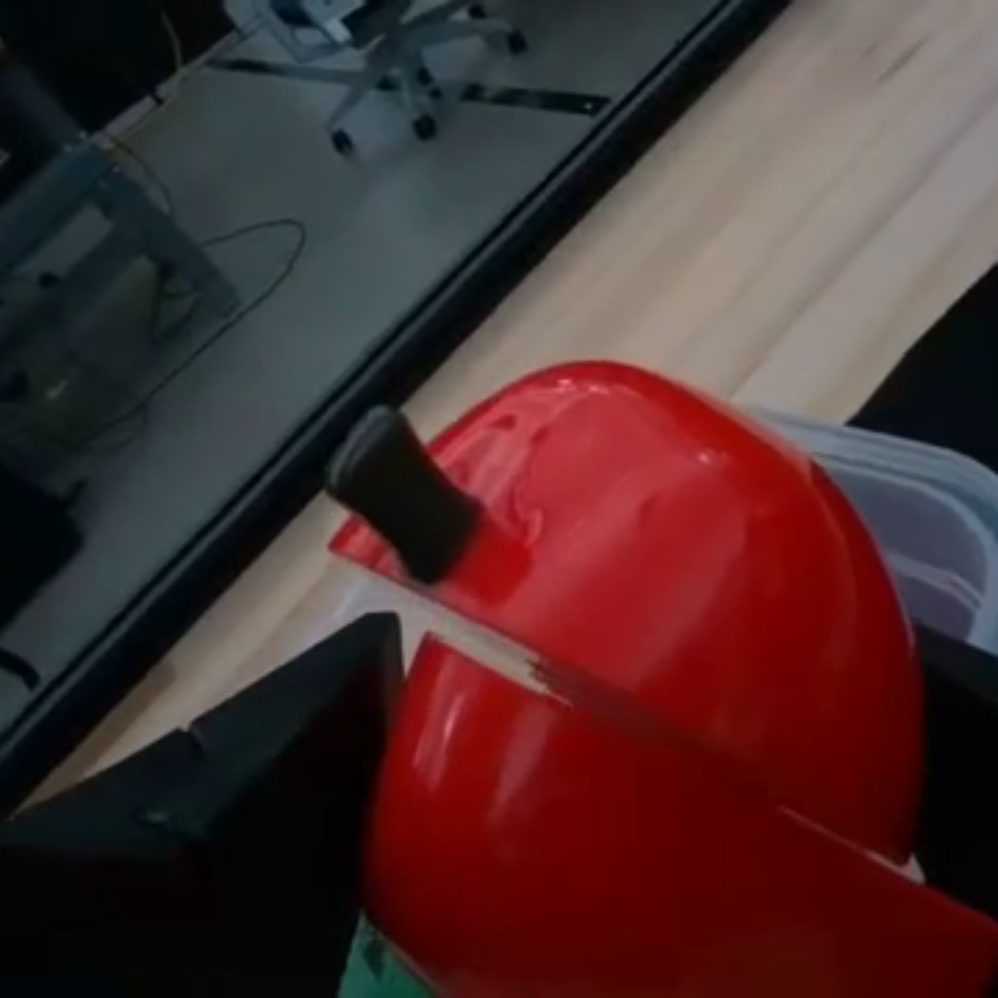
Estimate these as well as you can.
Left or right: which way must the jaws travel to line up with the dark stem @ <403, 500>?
left

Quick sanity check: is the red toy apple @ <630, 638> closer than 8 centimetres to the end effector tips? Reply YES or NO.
YES

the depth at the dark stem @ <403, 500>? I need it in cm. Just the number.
8

